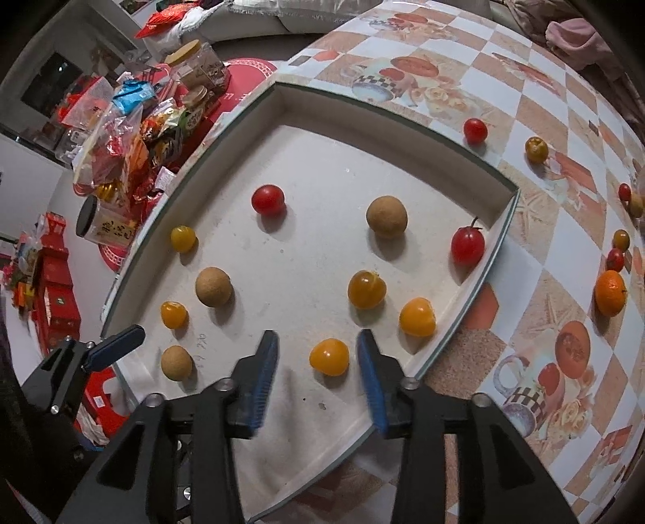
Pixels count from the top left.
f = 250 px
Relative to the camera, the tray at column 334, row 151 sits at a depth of 17.4 cm.
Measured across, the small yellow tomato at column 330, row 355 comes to 2.2 cm.
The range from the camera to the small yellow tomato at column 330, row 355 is 12.9 cm.
